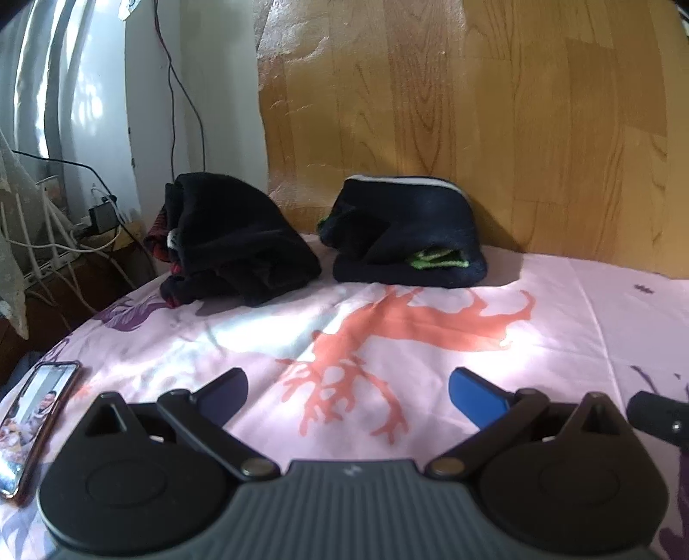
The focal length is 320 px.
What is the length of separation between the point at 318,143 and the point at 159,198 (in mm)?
316

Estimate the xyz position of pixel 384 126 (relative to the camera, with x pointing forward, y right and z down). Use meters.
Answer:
(0.422, 0.049, -0.247)

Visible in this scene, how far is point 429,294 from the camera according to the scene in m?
0.297

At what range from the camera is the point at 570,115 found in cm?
31.5

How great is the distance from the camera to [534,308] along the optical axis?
0.266 meters

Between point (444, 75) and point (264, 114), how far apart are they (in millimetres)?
292

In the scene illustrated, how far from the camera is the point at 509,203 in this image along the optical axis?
16.04 inches

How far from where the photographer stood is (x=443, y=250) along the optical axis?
1.051ft

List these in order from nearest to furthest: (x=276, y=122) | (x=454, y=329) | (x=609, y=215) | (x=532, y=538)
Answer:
(x=532, y=538)
(x=454, y=329)
(x=609, y=215)
(x=276, y=122)

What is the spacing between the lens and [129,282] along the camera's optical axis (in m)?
0.492

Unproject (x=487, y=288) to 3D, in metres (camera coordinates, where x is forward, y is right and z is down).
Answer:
(0.304, 0.137, -0.006)

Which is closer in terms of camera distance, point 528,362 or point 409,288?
point 528,362

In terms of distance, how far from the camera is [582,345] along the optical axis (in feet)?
0.688

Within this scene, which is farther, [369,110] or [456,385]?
[369,110]

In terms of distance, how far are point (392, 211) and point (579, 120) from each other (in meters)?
0.313

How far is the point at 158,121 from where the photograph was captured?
1.504ft

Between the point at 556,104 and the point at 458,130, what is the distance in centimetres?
15.5

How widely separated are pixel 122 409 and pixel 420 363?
178 millimetres

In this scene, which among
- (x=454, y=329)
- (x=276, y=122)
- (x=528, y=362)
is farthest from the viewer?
(x=276, y=122)

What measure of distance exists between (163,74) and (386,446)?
68.7 centimetres

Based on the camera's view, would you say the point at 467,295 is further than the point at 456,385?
Yes

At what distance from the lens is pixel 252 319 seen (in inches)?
10.62

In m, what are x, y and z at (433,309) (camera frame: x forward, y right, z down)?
(0.271, 0.071, 0.012)
